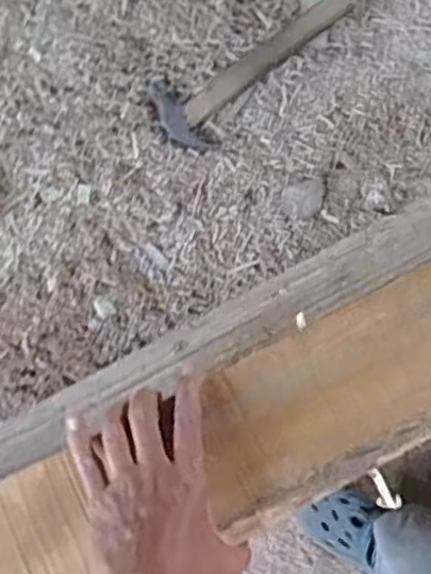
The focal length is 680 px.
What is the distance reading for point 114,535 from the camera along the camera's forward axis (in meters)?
0.471

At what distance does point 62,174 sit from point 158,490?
0.399 meters

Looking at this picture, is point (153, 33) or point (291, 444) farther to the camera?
point (153, 33)

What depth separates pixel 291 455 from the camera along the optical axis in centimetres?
52.5

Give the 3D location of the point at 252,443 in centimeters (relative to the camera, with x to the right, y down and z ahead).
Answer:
(2.9, 11.8, 52.8)

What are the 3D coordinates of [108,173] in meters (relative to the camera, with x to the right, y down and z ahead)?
(-0.119, -0.127, 0.757)

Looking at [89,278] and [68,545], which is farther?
[89,278]

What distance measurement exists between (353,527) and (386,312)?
782 millimetres

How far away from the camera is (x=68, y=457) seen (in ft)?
1.758

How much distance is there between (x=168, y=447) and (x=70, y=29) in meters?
0.465

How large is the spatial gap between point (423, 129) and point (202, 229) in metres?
0.287

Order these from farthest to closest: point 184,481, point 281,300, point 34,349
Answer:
point 34,349
point 281,300
point 184,481

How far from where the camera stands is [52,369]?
73.1 centimetres

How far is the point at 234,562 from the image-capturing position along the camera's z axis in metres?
0.494

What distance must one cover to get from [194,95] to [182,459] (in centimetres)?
43.5

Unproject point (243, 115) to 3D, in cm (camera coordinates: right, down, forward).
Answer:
(3.2, -20.0, 77.9)

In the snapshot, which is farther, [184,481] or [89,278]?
[89,278]

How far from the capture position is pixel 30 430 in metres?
0.603

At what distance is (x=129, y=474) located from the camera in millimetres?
492

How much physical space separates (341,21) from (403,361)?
0.455 metres

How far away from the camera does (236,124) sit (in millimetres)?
780

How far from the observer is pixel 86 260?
2.444ft

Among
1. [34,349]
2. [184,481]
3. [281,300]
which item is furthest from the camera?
[34,349]
